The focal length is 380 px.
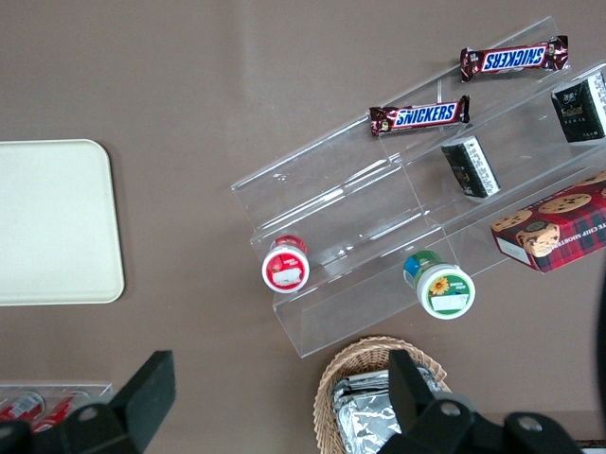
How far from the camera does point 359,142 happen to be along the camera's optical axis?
21.64 inches

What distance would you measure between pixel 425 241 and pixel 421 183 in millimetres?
131

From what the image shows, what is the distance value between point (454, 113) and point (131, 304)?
56.1 centimetres

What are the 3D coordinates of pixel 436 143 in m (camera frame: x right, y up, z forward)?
(0.181, 0.115, 0.535)

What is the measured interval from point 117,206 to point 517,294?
24.93 inches

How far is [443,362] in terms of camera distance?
0.617 m

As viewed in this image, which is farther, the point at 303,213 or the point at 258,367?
the point at 258,367

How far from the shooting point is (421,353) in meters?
0.582

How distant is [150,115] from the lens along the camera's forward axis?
54.9 cm

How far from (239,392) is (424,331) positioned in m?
0.322

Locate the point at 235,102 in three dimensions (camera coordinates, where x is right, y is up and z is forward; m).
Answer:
(-0.107, 0.177, 0.545)

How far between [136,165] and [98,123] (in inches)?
3.08

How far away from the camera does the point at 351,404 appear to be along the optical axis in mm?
534

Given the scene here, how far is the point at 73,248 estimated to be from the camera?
0.589 metres

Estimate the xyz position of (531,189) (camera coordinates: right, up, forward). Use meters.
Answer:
(0.327, 0.051, 0.554)

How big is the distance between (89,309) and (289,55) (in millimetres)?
503

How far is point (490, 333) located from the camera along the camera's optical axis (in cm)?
60.8

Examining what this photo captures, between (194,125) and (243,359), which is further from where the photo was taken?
(243,359)

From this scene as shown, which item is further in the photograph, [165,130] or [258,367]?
[258,367]

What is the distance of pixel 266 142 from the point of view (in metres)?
0.553

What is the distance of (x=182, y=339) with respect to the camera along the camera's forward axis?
0.613 metres
